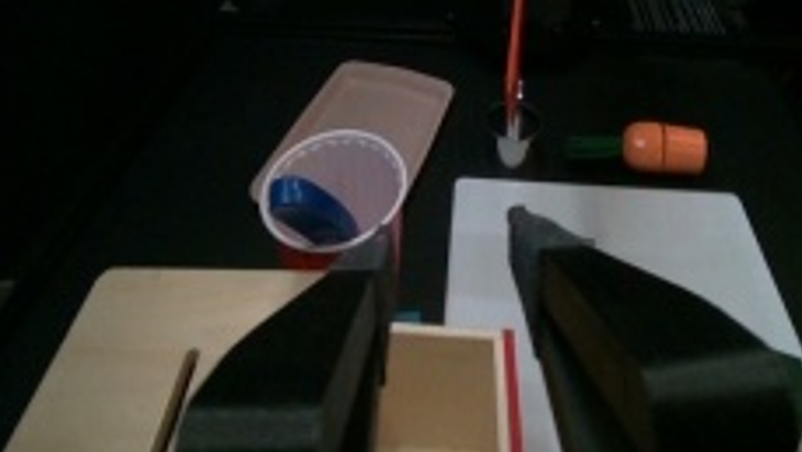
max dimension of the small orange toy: 0.080 metres
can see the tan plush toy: 0
